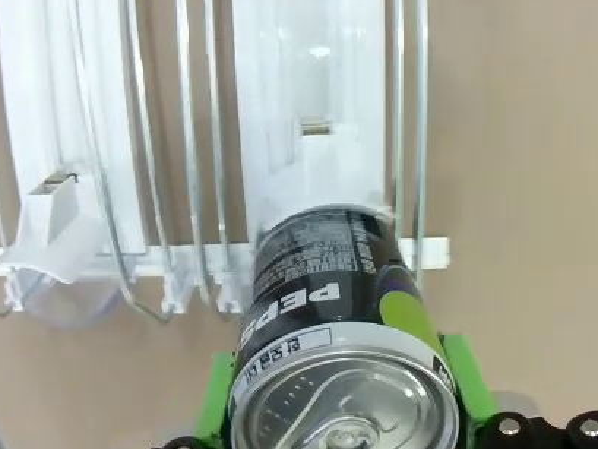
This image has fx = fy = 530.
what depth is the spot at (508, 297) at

The spot at (508, 297) sits about 27 cm away.

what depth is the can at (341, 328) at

The can at (341, 328) sits about 12 cm away.

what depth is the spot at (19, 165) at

The spot at (19, 165) sits about 24 cm away.

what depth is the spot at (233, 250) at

The spot at (233, 250) sits about 26 cm away.

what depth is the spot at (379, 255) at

The spot at (379, 255) sits about 15 cm away.

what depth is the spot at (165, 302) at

The spot at (165, 302) sits about 27 cm away.

